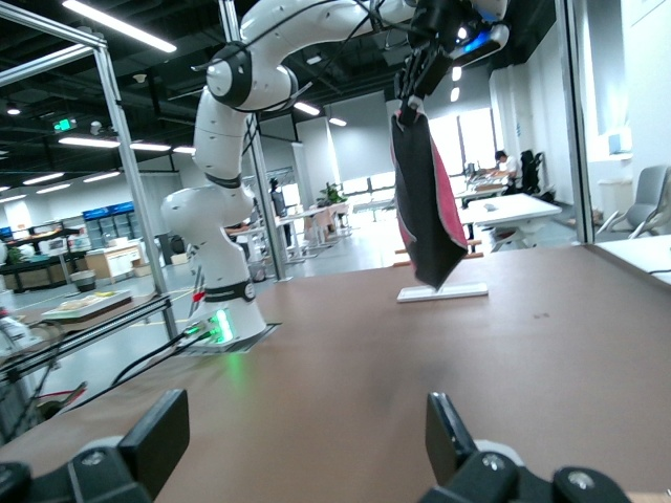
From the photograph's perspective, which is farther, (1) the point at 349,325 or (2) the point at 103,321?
(2) the point at 103,321

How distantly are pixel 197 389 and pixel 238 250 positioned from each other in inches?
14.09

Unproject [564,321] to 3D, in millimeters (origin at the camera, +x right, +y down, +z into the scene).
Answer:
(441, 133, 786)

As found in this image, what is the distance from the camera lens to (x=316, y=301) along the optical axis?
1.27 meters

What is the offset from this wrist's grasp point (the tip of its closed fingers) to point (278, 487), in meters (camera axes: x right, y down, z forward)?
(-0.059, 0.213, 0.304)

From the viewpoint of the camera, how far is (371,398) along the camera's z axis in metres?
0.63

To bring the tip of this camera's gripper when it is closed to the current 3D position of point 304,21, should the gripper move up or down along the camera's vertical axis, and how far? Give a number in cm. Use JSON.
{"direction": "up", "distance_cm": 45.0}

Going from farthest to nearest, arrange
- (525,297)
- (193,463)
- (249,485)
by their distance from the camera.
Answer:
(525,297), (193,463), (249,485)

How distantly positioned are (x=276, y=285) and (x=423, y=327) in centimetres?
83.9

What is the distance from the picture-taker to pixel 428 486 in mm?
428

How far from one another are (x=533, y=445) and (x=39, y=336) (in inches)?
62.79

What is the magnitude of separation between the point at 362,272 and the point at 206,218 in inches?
29.93

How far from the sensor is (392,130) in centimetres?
66.9

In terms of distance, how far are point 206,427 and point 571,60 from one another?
1437 mm

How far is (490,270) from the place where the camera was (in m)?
1.26

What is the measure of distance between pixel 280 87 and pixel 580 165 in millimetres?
1061

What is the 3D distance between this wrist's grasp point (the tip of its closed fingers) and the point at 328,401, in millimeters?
510

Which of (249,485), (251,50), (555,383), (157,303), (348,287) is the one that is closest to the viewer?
(249,485)

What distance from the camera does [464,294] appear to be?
1.06 meters

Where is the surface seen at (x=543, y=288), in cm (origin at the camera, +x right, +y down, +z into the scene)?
(50.8, 8.8, 99.9)

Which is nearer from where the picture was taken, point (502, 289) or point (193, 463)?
point (193, 463)

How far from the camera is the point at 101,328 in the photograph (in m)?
1.54

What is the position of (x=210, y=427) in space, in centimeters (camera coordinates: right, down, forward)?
(-19.9, 27.1, 62.8)

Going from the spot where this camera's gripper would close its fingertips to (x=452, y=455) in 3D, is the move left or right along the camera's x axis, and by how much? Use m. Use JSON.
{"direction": "right", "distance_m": 0.043}

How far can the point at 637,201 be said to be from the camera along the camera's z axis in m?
2.65

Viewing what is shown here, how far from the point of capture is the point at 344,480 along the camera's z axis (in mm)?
461

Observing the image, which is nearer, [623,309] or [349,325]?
[623,309]
